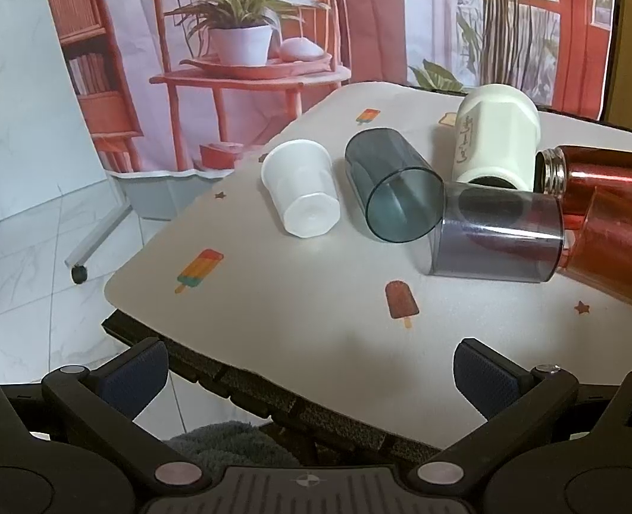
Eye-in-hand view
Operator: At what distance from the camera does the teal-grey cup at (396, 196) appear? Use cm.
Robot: 32.8cm
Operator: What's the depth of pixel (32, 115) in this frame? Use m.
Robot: 1.223m
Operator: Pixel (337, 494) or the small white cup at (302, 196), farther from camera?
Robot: the small white cup at (302, 196)
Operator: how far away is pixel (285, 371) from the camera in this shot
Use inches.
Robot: 10.9in
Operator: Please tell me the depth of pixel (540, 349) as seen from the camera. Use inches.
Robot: 10.5in
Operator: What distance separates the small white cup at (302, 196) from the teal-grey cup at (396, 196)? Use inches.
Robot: 2.8in
